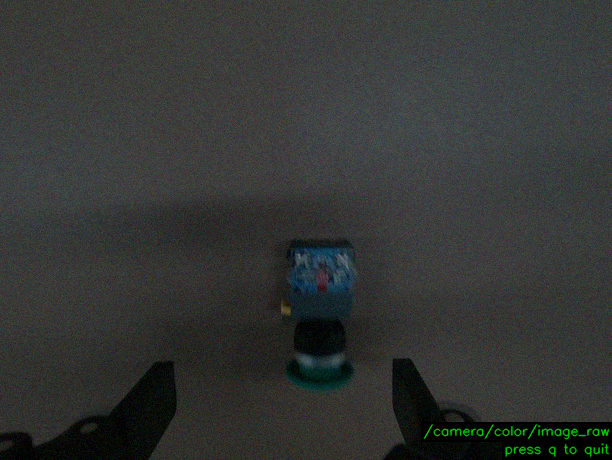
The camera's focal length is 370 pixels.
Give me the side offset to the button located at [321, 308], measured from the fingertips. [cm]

1.8 cm right

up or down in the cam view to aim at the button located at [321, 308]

up

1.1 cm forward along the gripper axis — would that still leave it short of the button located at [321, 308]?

yes

